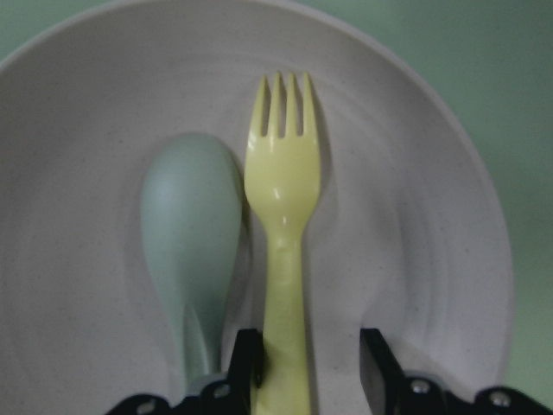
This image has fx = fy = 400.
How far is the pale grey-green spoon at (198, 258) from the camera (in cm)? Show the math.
Actual span ~ 3.3 cm
Edge pixels: (145, 258), (235, 258)
Span in pixels = 235 - 145 = 90 px
Distance = focal length * actual span / span in pixels = 400 * 3.3 / 90 = 14.7 cm
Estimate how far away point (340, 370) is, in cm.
15.7
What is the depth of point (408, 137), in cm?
14.3
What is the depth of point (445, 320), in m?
0.153
